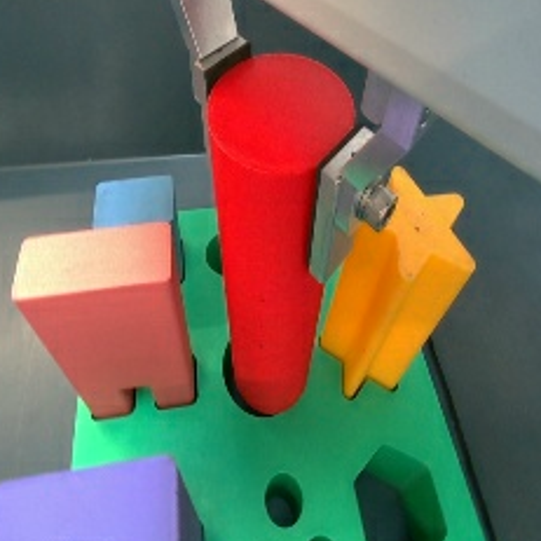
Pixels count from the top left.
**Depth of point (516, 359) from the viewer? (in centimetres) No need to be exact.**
26 cm

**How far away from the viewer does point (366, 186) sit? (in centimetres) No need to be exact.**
11 cm

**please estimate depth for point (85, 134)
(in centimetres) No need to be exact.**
36 cm

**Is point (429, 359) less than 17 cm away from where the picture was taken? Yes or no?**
no

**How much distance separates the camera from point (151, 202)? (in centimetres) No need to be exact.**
23 cm

